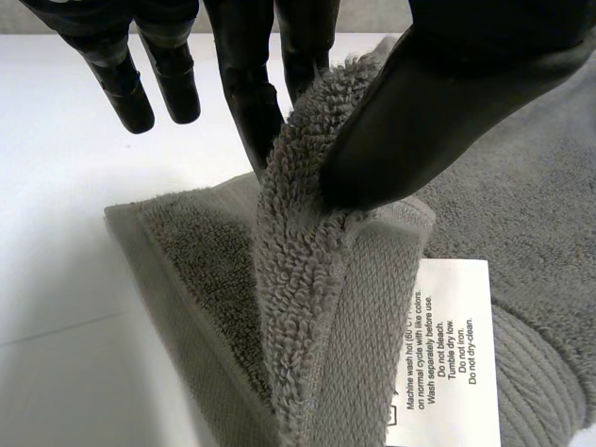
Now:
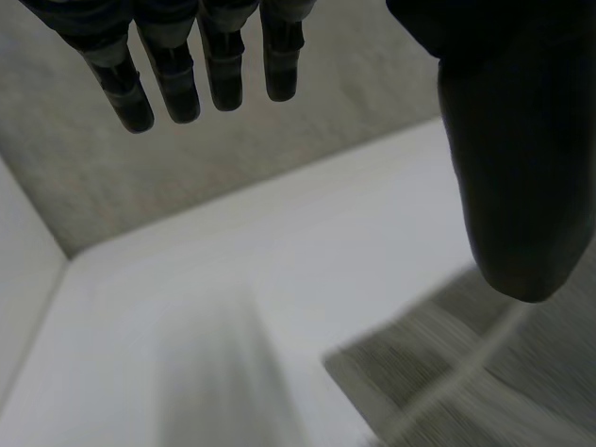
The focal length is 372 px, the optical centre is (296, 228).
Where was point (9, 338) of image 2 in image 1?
out of view
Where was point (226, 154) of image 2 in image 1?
out of view
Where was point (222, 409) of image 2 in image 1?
out of view
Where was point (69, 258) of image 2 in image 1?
out of view
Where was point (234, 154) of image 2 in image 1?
out of view
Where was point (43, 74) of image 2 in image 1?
out of view
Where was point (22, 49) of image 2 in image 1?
out of view
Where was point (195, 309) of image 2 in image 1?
out of view
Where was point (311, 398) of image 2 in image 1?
[69, 251]
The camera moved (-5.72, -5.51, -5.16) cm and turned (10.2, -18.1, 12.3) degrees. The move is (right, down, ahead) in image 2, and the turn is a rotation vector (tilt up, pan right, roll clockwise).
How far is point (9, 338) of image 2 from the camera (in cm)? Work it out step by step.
In image 1: out of view, so can't triangulate
Estimated depth ≈ 40.8 cm
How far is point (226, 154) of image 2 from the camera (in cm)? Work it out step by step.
In image 1: out of view, so can't triangulate
Estimated depth ≈ 68.0 cm
